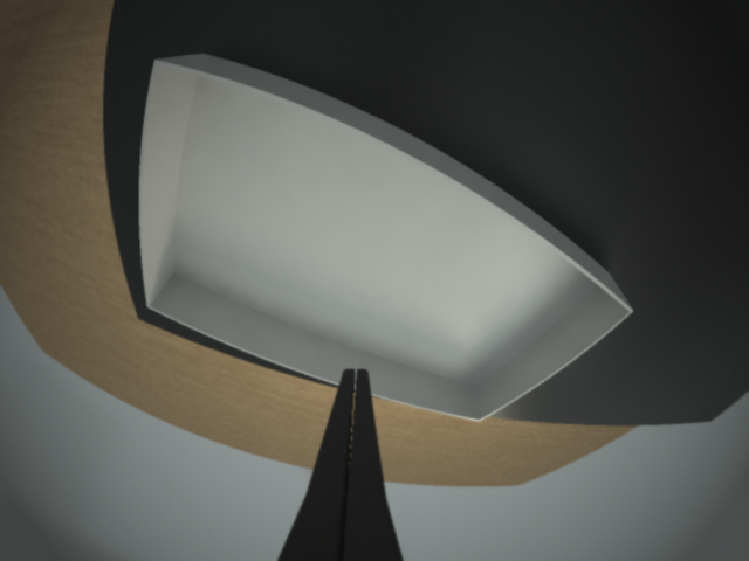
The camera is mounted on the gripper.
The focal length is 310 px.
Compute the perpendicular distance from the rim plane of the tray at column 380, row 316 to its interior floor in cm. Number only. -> 4.3
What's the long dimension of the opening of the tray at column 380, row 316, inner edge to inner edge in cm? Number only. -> 33.2
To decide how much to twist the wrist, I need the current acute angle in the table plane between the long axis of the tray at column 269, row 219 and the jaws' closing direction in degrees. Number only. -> 27
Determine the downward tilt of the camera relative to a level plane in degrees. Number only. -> 49
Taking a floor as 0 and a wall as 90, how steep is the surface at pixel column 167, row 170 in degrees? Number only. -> 90
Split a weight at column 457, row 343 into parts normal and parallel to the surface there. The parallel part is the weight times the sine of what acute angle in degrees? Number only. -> 0
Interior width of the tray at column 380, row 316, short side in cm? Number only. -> 18.6
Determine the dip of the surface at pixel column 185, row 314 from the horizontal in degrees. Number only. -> 89
